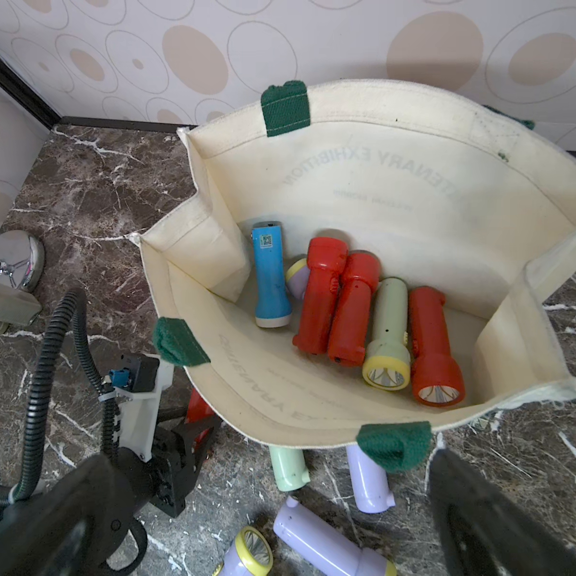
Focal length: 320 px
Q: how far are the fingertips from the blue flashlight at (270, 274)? Around 30.5 centimetres to the blue flashlight at (270, 274).
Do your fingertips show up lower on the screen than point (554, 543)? No.
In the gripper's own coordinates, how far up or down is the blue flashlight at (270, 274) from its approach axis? The gripper should go 7.6 centimetres down.
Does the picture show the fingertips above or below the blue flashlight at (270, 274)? In the picture, the fingertips are below the blue flashlight at (270, 274).
